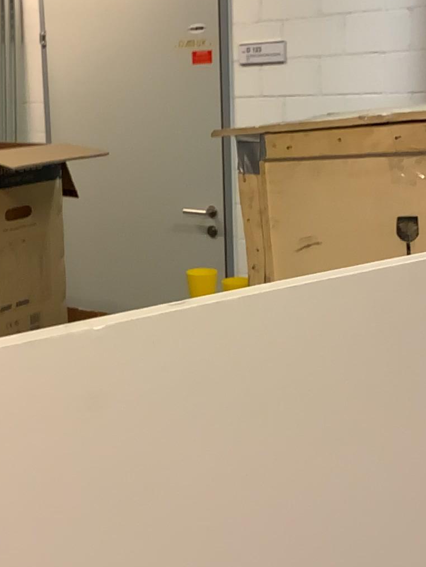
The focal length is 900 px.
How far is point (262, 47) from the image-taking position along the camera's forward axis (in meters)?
3.48

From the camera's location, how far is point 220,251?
362 centimetres

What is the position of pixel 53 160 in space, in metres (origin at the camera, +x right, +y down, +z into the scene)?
(-0.39, -0.30, 2.15)

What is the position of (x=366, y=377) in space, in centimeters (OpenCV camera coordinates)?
(15, 9, 90)

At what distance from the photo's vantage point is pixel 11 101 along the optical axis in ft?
14.0

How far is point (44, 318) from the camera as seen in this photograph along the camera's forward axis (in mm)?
2100

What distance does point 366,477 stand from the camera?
3.01 ft

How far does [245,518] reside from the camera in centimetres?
84

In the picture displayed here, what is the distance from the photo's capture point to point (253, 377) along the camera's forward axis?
0.83 m

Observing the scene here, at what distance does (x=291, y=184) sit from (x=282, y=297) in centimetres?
86

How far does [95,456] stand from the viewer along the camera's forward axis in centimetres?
74

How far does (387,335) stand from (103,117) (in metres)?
3.29

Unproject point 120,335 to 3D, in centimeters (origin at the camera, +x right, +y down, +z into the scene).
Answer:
(-8, 4, 75)

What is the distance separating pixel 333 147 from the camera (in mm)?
1618
